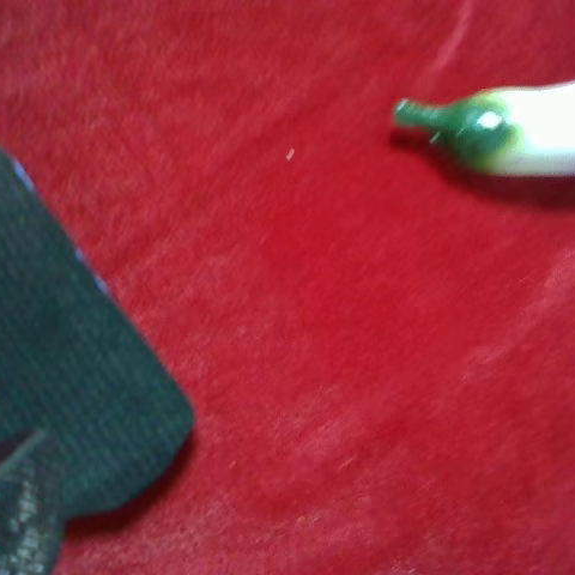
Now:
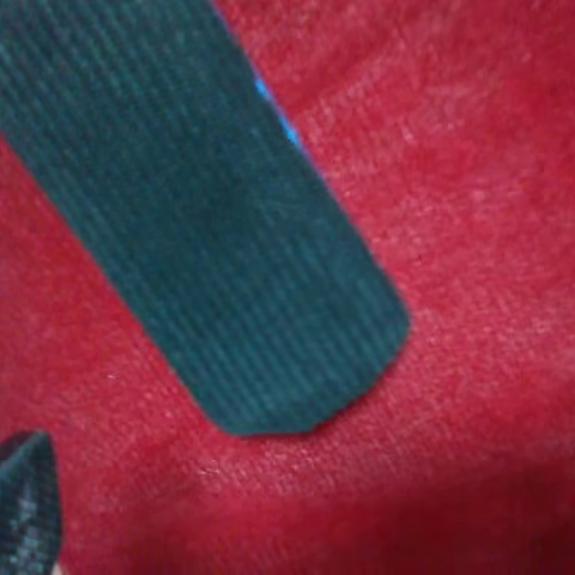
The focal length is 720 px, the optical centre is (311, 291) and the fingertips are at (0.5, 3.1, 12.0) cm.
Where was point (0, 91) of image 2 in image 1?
out of view
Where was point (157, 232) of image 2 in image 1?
out of view
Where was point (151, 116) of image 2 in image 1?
out of view
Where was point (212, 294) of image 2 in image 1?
[39, 394]
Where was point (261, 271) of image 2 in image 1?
[78, 375]
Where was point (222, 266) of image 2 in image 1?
[48, 373]
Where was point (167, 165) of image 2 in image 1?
[8, 302]
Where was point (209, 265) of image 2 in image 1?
[37, 373]
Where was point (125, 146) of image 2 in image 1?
out of view
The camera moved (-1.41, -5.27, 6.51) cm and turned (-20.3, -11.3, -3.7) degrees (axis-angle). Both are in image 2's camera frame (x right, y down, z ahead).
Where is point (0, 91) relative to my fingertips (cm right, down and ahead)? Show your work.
In image 1: out of view, so can't triangulate
Depth by eye ≈ 15.2 cm
Right of the camera = (x - centre x) · depth / focal length = (0 - 311) · 15.2 / 720 = -6.6 cm
Down from the camera = (y - centre y) · depth / focal length = (91 - 291) · 15.2 / 720 = -4.2 cm
Offset = (right, down, depth) - fingertips = (-6.6, -4.2, 15.2) - (0.5, 3.1, 12.0) = (-7.1, -7.3, 3.2) cm
Is that point where the fingertips would close? no
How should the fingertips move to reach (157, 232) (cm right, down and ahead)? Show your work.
In image 1: out of view, so can't triangulate
Depth by eye ≈ 15.6 cm
Right of the camera = (x - centre x) · depth / focal length = (157 - 311) · 15.6 / 720 = -3.3 cm
Down from the camera = (y - centre y) · depth / focal length = (232 - 291) · 15.6 / 720 = -1.3 cm
Offset = (right, down, depth) - fingertips = (-3.3, -1.3, 15.6) - (0.5, 3.1, 12.0) = (-3.8, -4.4, 3.6) cm
Is that point where the fingertips would close? no
